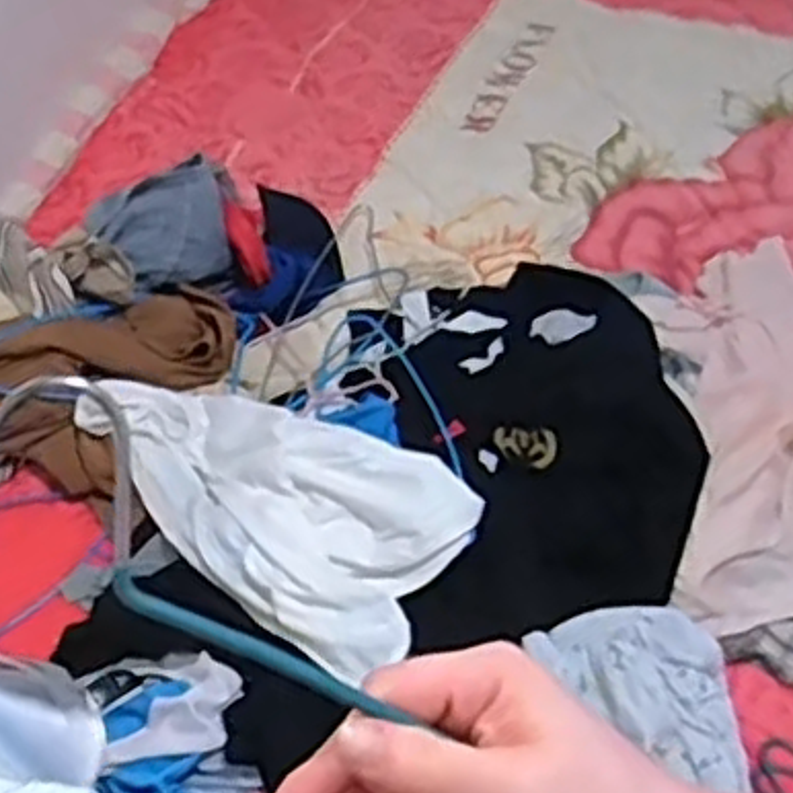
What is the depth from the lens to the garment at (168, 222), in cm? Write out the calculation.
Opposite edges: (83, 222), (226, 222)
Real size across the view: about 16.7 cm
Size in pixels = 226 - 83 = 143 px
Focal length: about 1170 px
Distance = focal length * real size / size in pixels = 1170 * 16.7 / 143 = 136.6 cm
